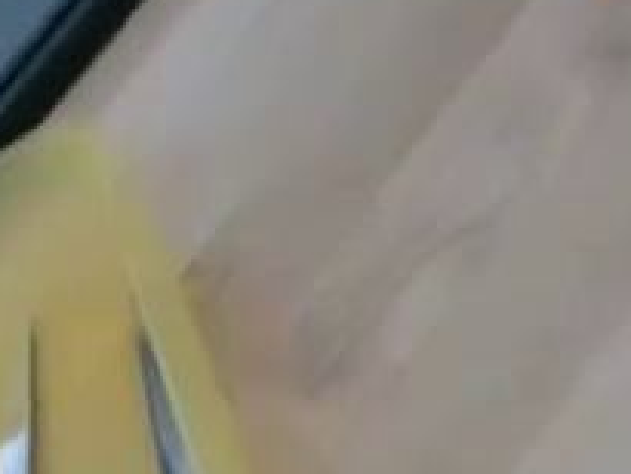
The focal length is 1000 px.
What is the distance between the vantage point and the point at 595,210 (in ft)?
1.054

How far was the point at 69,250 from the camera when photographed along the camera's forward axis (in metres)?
0.357

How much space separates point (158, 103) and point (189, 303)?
98 millimetres

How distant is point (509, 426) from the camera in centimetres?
29.4

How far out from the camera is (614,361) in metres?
0.294

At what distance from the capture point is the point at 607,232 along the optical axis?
0.316m

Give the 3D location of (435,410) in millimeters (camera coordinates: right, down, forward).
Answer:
(36, 53, 304)

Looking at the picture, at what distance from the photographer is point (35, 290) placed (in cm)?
36.7

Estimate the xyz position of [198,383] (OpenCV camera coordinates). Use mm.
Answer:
(-41, 50, 338)

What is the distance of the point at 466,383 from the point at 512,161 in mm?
80

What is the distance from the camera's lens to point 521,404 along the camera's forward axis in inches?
11.66

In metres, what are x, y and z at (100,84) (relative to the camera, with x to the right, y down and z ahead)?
(-0.093, -0.064, 0.433)

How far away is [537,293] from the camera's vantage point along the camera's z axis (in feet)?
1.029

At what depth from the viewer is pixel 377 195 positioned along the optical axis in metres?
0.354
